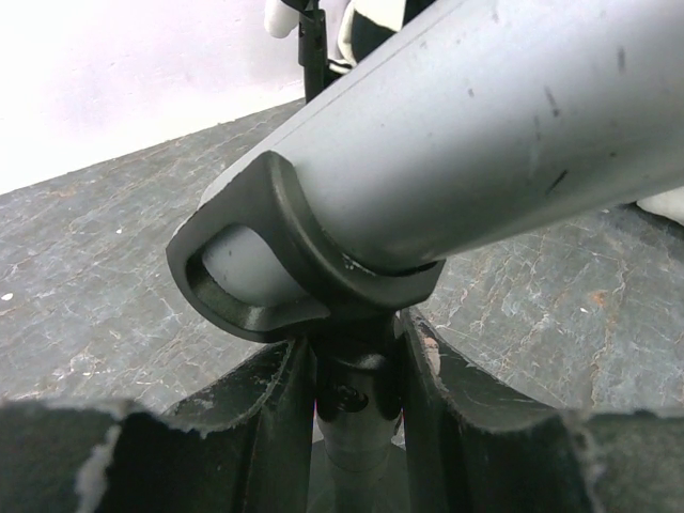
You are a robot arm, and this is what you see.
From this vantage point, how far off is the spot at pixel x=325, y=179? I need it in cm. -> 8 centimetres.
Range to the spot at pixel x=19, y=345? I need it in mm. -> 340 millimetres.
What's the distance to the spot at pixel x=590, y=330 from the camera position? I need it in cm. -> 34 centimetres.
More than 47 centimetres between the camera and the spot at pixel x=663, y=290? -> No.
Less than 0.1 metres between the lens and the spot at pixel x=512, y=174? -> Yes.
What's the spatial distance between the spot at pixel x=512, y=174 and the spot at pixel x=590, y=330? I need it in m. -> 0.33 metres.
